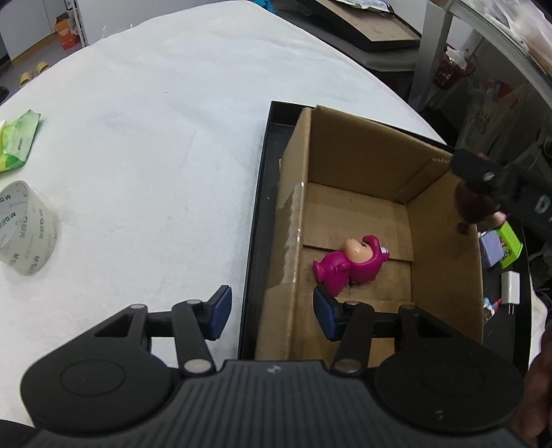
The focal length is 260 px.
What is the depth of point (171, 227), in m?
0.213
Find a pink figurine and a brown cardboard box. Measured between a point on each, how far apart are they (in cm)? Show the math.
Pink figurine: at (357, 263), depth ≈ 19.1 cm
Brown cardboard box: at (355, 177), depth ≈ 22.5 cm
Offset in the image plane ≈ 7.5 cm
Depth offset = 22.5 - 19.1 = 3.4 cm
Straight-line distance = √(offset in the image plane² + depth offset²) = √(7.5² + 3.4²) = 8.2 cm
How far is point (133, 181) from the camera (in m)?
0.226
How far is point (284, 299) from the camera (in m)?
0.123
